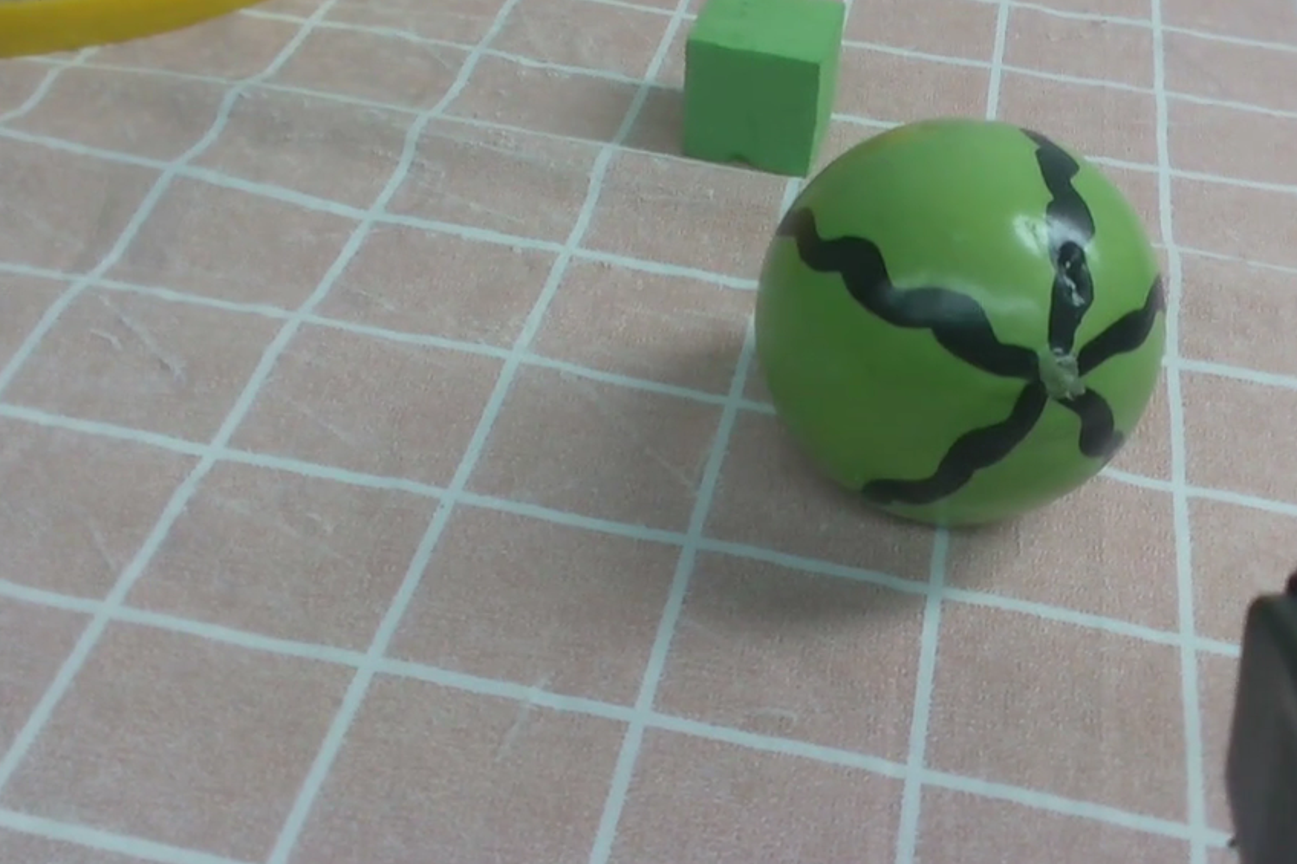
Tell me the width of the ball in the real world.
Approx. 7.3 centimetres
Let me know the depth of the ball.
Approx. 22.8 centimetres
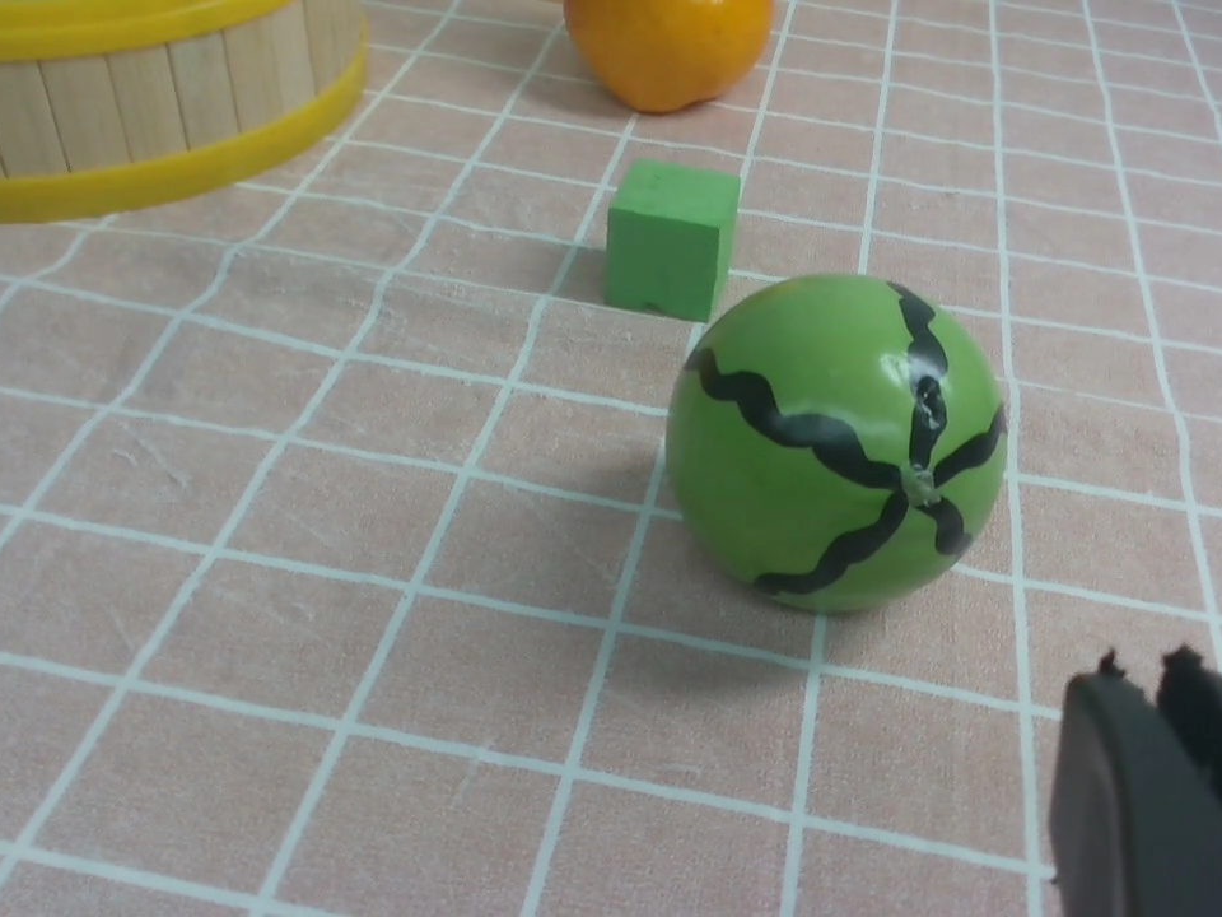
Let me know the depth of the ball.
Approx. 22.7 centimetres
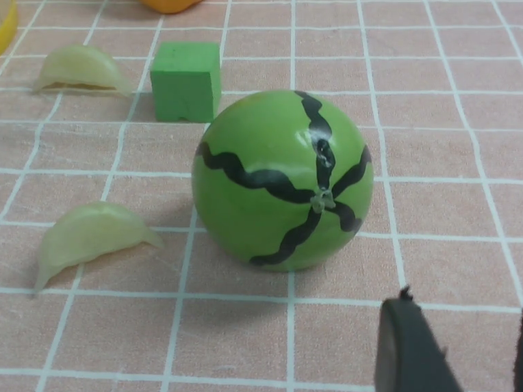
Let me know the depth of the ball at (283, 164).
Approx. 22.8 centimetres
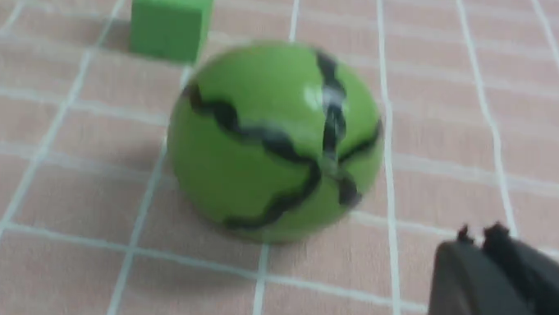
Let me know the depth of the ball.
Approx. 23.1 centimetres
